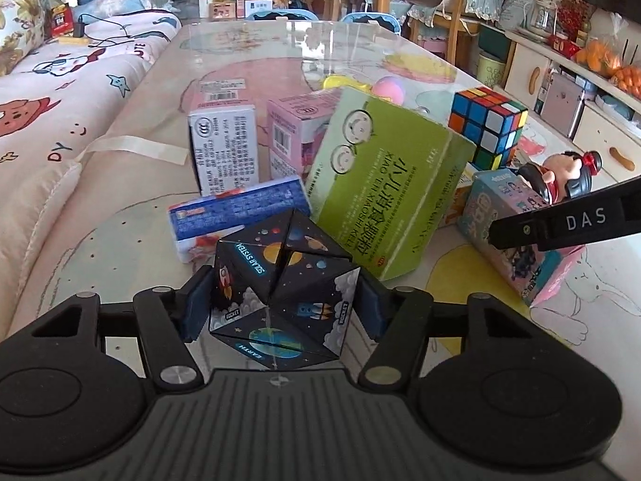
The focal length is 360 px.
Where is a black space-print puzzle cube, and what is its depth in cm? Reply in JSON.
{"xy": [282, 297], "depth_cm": 12.0}
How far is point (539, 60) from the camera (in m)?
1.20
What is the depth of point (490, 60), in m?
1.55
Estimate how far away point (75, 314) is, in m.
0.09
